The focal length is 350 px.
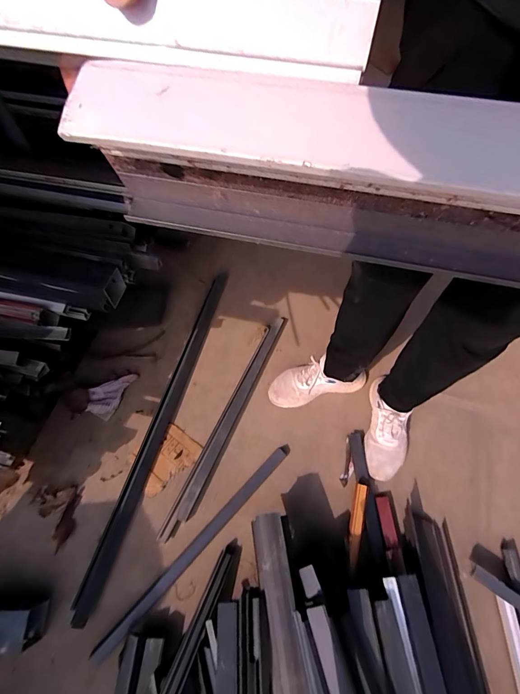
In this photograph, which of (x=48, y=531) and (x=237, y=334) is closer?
(x=48, y=531)

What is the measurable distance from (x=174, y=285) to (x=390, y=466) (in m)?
0.897

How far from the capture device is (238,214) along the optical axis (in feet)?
0.605

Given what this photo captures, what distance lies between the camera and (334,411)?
39.96 inches

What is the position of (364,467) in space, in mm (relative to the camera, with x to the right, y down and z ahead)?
(273, 316, 904)

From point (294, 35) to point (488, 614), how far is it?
1.082 meters

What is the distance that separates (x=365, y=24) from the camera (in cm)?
12.4

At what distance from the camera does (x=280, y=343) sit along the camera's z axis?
111.7 centimetres

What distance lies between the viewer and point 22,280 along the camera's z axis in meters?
0.856

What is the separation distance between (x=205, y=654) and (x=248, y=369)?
0.657 meters

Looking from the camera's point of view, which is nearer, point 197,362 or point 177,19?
point 177,19

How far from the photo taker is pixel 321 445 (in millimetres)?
968

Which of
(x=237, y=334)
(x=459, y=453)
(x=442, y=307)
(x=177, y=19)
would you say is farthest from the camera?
(x=237, y=334)

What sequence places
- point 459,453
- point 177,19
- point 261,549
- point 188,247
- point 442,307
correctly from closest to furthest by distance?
point 177,19 < point 442,307 < point 261,549 < point 459,453 < point 188,247

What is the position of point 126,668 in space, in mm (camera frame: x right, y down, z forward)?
(-272, 654, 702)

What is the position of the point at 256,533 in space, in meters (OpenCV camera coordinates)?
(-0.007, 0.404, 0.749)

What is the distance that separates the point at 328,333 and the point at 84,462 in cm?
82.0

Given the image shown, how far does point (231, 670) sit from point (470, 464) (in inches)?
29.26

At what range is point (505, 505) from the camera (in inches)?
35.44

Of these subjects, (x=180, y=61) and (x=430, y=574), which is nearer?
(x=180, y=61)

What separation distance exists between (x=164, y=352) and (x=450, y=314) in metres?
0.815

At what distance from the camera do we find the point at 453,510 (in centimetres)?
88.6

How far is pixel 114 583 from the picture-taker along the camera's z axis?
0.804 meters
